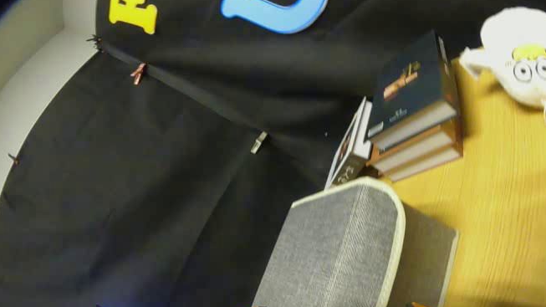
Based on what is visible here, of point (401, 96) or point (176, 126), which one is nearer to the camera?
point (401, 96)

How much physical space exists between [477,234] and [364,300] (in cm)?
19.8

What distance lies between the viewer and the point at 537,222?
0.626 ft

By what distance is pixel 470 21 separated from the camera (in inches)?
19.01

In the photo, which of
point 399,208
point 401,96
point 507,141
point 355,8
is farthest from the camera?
point 355,8

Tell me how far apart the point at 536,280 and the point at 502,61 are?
0.33m

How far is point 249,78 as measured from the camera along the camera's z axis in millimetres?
1059

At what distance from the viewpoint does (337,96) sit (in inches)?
38.02

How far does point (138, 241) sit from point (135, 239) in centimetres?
1.7

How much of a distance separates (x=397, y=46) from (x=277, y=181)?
80.2 centimetres

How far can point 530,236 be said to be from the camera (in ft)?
0.63

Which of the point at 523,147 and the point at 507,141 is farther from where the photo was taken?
the point at 507,141

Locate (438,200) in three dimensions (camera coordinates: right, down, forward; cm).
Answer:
(26.2, 7.9, 37.3)

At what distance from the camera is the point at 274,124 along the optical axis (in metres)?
1.24

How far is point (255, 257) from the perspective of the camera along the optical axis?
1.04 metres

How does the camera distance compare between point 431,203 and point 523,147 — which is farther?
point 431,203

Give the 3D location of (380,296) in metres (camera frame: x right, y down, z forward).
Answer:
(0.092, 0.147, 0.201)

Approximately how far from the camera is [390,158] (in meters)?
0.45

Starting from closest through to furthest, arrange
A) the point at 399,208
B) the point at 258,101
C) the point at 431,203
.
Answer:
the point at 399,208 < the point at 431,203 < the point at 258,101

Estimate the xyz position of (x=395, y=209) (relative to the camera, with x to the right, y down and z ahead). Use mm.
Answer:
(122, 63, 249)

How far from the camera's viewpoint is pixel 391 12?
0.59 m

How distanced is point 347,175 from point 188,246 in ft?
2.54

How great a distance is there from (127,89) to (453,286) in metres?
1.54
